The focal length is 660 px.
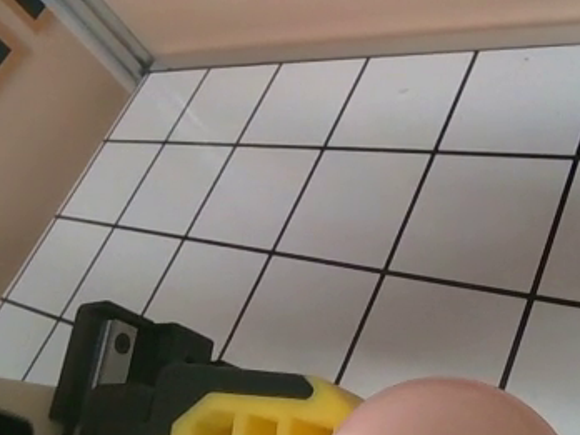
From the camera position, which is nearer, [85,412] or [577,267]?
[85,412]

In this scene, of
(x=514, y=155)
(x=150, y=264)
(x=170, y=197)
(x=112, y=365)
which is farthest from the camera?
(x=170, y=197)

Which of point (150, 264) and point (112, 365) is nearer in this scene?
point (112, 365)

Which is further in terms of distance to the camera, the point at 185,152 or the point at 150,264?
the point at 185,152

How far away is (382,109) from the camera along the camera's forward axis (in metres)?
0.531

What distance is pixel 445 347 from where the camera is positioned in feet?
1.259

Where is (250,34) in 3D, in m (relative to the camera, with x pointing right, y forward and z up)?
(-0.041, 0.701, 0.191)

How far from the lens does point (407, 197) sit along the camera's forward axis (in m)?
0.465

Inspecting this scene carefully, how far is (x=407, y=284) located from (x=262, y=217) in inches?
5.97

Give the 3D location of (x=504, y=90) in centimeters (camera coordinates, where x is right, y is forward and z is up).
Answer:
(15.4, 47.6, 9.1)

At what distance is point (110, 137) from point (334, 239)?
1.173 feet

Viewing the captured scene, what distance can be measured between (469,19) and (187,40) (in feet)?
1.132

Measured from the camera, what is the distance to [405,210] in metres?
0.459

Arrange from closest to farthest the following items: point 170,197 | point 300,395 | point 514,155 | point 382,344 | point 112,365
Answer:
point 300,395
point 112,365
point 382,344
point 514,155
point 170,197

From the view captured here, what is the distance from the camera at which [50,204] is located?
2.358 feet

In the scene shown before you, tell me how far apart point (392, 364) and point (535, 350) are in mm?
85

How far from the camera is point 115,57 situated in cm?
80.8

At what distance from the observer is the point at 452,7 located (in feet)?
1.800

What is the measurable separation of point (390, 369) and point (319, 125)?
0.784 ft

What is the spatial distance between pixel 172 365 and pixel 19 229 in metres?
0.628

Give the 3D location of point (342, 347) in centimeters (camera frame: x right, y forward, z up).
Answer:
(3.4, 42.1, -8.4)

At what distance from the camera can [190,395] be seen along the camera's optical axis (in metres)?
0.163

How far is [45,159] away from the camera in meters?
0.762
